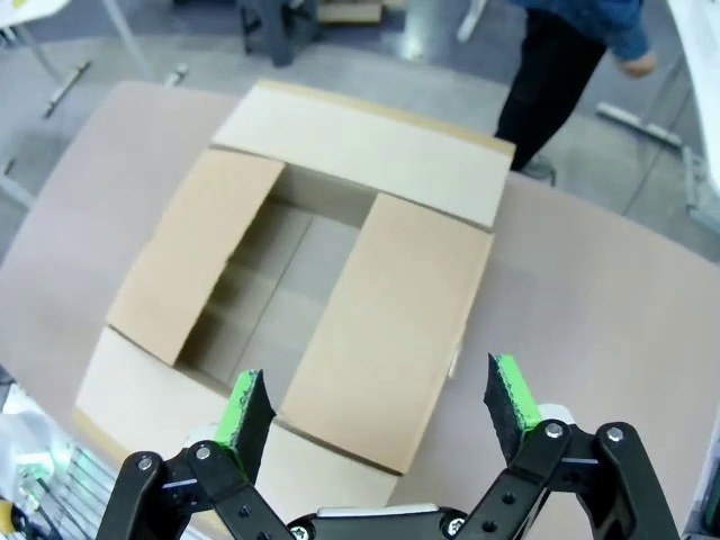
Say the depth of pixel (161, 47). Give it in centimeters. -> 205.2 cm
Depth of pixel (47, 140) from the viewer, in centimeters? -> 180.9 cm
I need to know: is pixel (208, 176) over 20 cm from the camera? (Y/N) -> Y
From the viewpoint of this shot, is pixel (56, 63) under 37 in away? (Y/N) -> N
